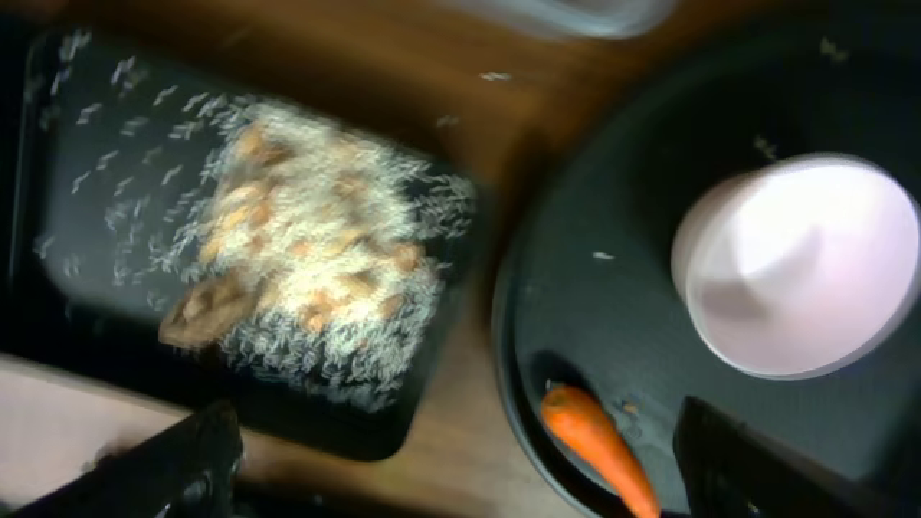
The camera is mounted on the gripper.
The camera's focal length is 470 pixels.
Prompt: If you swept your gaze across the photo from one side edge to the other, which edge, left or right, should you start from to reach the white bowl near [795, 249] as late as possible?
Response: left

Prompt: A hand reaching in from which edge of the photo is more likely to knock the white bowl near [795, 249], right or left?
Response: right

